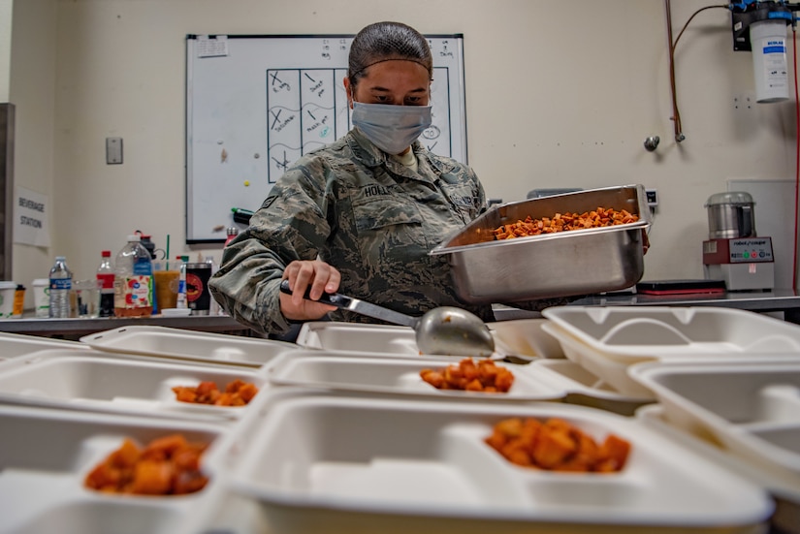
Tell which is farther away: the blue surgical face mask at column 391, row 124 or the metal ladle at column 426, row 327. Probably the blue surgical face mask.
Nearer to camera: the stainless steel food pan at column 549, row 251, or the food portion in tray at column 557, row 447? The food portion in tray sits closer.
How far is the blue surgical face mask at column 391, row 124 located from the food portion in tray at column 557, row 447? Looks like 72.6 centimetres.
